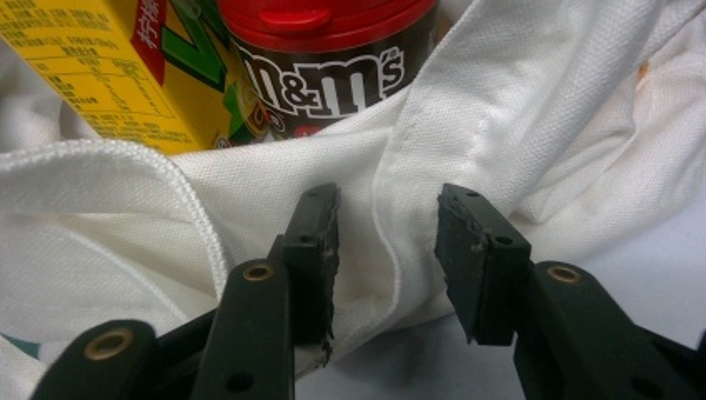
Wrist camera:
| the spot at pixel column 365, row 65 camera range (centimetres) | 9.2 |
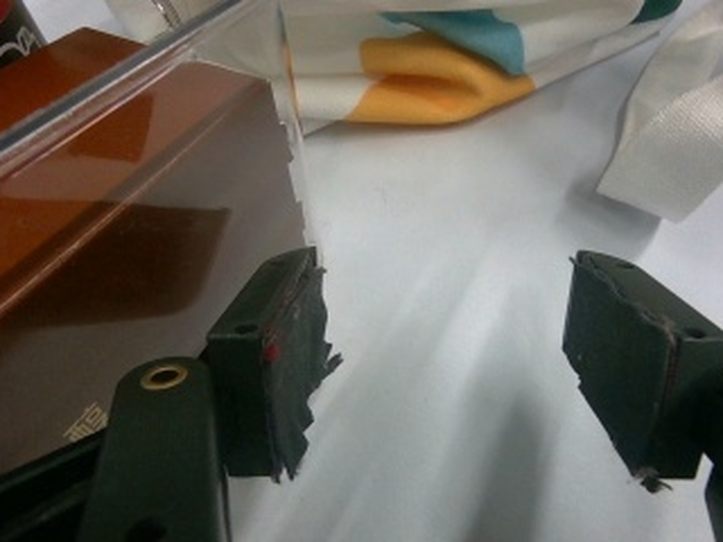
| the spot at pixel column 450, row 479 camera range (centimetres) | 10.6 |
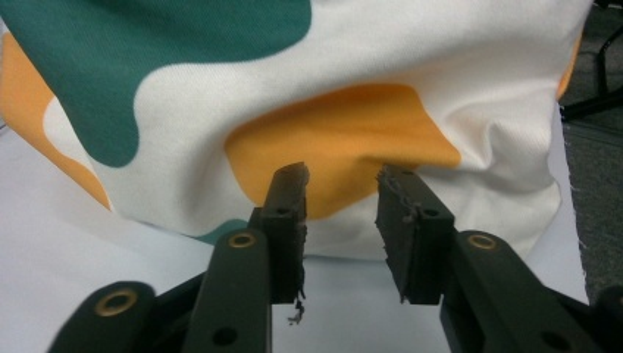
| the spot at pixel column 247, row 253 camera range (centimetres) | 6.8 |
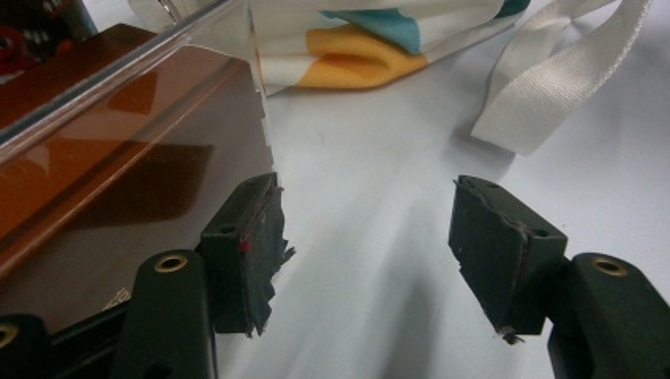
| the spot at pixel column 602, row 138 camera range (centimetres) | 16.3 |
